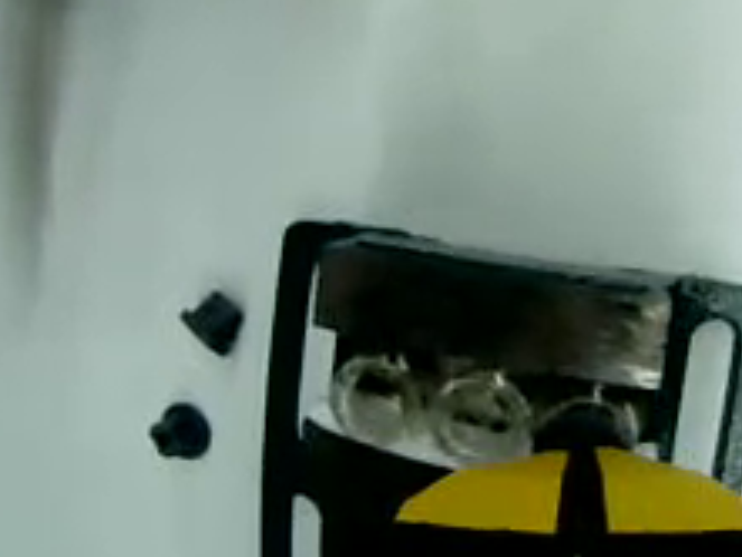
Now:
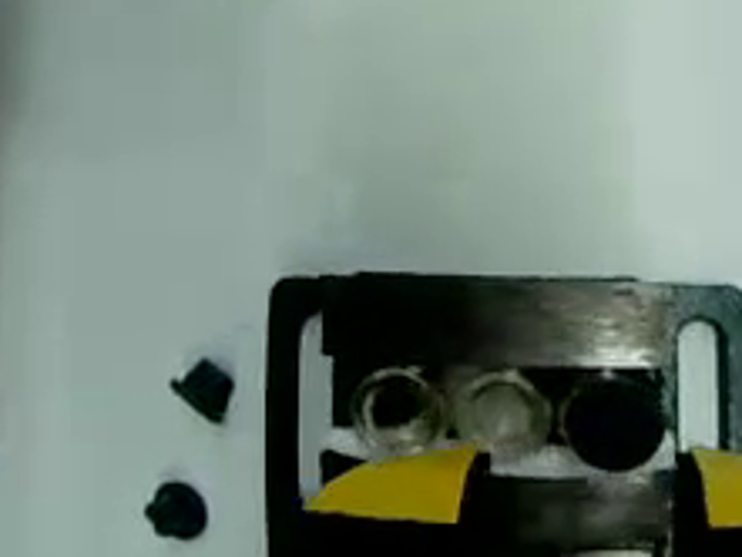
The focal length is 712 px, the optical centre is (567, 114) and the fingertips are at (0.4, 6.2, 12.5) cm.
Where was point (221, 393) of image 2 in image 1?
[230, 325]
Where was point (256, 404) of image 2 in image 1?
[263, 338]
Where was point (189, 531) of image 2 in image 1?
[192, 453]
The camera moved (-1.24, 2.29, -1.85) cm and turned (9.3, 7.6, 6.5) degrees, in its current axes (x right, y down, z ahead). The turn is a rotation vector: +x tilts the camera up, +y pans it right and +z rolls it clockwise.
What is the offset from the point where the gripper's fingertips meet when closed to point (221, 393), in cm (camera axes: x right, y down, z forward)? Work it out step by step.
In image 1: (230, 325)
Lens distortion: noticeable, but triangulation still works here
Without the rotation = (230, 325) rotated by (-9.3, -7.6, -6.5) degrees = (113, 531)
Disparity in y = 531 - 393 = 138 px
Pixels from centre = 531 - 114 = 417 px
Depth = (focal length * move down - pixels from centre * move ahead) / disparity = (712 * 2.29 - 417 * (-1.85)) / 138 = (1630.48 - (-771.45)) / 138 = 2401.93 / 138 = 17.4 cm
Right of the camera: about -9.8 cm
Down from the camera: about 7.9 cm
Offset = (right, down, depth) - fingertips = (-9.8, 7.9, 17.4) - (0.4, 6.2, 12.5) = (-10.2, 1.7, 4.9) cm
Between the fingers? no
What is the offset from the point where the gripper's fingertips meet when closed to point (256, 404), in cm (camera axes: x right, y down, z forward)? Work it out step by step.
In image 1: (263, 338)
Lens distortion: noticeable, but triangulation still works here
Without the rotation = (263, 338) rotated by (-9.3, -7.6, -6.5) degrees = (154, 540)
Disparity in y = 540 - 404 = 136 px
Pixels from centre = 540 - 114 = 426 px
Depth = (focal length * move down - pixels from centre * move ahead) / disparity = (712 * 2.29 - 426 * (-1.85)) / 136 = (1630.48 - (-788.1)) / 136 = 2418.58 / 136 = 17.8 cm
Right of the camera: about -8.9 cm
Down from the camera: about 8.3 cm
Offset = (right, down, depth) - fingertips = (-8.9, 8.3, 17.8) - (0.4, 6.2, 12.5) = (-9.3, 2.1, 5.3) cm
Between the fingers? no
